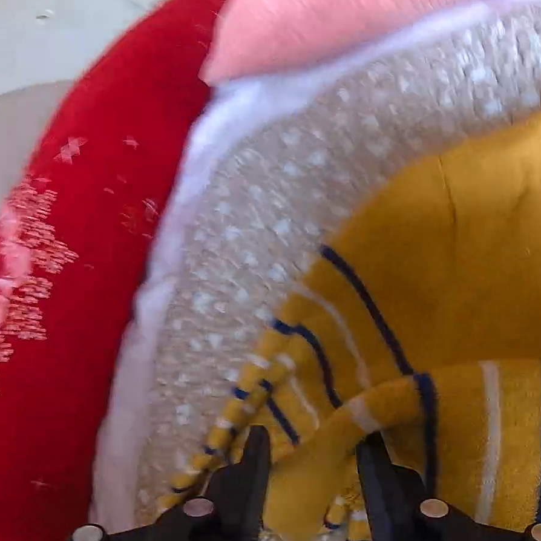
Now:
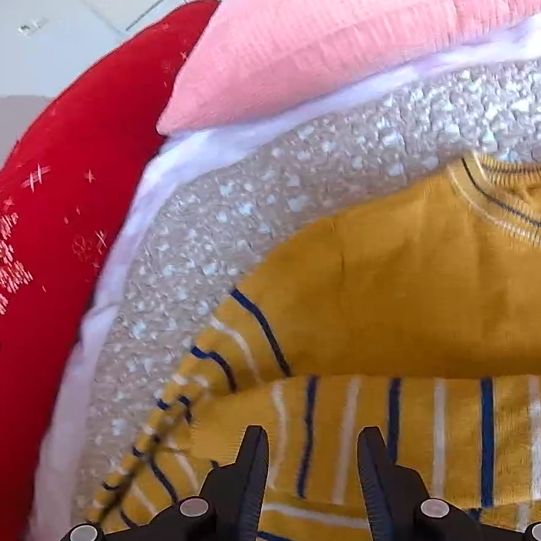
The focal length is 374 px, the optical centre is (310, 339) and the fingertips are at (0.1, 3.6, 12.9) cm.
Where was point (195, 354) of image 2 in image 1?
[278, 329]
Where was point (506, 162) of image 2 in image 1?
out of view
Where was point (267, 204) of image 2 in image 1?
[343, 151]
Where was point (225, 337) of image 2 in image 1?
[314, 308]
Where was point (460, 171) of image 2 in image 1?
out of view
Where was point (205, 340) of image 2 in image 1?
[289, 312]
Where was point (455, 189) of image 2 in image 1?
out of view
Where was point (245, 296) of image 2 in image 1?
[334, 257]
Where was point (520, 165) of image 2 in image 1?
out of view
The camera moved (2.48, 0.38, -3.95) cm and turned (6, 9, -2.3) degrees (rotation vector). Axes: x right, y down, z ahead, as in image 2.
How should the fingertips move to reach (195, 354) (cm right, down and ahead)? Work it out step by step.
In image 1: (278, 329)
Lens distortion: too large to triangulate
Depth by eye ≈ 24.4 cm
Right of the camera ≈ -7.8 cm
Down from the camera ≈ 1.0 cm
From the fingertips = (right, down, depth) - fingertips = (-7.8, 1.0, 24.4) - (0.1, 3.6, 12.9) = (-7.9, -2.6, 11.5) cm
Is that point where the fingertips would close? no
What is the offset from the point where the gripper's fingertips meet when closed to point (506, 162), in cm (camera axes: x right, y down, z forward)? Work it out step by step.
In image 1: out of view, so can't triangulate
Depth by eye ≈ 17.9 cm
Right of the camera ≈ 11.5 cm
Down from the camera ≈ -10.4 cm
From the fingertips = (right, down, depth) - fingertips = (11.5, -10.4, 17.9) - (0.1, 3.6, 12.9) = (11.4, -14.0, 5.0) cm
Is that point where the fingertips would close? no
